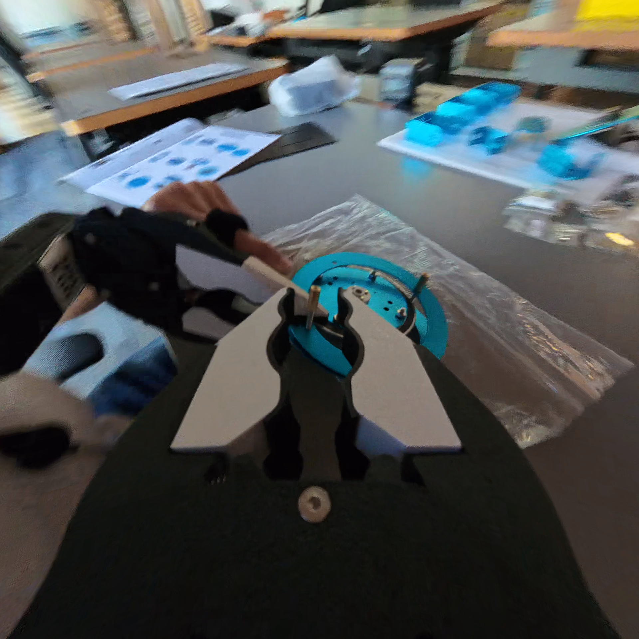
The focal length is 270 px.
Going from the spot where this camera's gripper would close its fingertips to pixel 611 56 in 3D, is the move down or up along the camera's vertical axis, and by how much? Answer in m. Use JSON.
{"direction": "up", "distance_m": 0.837}

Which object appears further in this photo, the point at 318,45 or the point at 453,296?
the point at 318,45

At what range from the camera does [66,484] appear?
0.639 ft

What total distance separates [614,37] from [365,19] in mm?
1321

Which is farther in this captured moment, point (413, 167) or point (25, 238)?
point (413, 167)

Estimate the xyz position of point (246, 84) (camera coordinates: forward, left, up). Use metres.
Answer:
(0.947, 0.257, 0.832)

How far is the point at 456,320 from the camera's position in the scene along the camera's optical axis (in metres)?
0.226

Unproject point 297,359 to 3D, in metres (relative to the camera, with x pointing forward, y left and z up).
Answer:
(0.221, 0.018, -0.033)

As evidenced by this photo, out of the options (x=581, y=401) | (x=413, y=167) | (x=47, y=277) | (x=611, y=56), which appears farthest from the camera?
(x=611, y=56)

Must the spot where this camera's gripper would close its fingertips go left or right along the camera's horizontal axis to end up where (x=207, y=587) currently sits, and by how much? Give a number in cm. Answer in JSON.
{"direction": "left", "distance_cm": 1.6}

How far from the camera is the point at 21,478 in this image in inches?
6.98

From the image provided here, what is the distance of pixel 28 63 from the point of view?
1894 millimetres

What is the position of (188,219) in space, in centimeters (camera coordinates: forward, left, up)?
(15.8, 7.7, 5.9)

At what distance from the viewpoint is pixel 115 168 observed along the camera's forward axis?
0.501 meters

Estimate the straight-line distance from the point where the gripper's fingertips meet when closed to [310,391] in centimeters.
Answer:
8.6

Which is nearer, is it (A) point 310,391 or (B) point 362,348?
(B) point 362,348

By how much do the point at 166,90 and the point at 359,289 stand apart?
112.4 cm

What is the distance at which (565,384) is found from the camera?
0.184 meters

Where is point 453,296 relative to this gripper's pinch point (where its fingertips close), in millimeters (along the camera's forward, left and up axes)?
(89, -121, 5)

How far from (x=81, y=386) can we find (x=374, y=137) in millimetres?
1346

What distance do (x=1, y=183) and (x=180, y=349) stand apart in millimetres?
3928

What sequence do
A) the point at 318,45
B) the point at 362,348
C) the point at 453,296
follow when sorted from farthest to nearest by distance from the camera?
the point at 318,45, the point at 453,296, the point at 362,348

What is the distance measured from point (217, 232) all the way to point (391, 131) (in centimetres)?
47.2

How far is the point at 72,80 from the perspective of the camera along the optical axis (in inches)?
47.46

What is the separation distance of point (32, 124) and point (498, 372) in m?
5.777

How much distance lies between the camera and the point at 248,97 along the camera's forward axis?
1.010 metres

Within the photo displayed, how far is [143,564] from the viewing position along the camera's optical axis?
1.67 inches
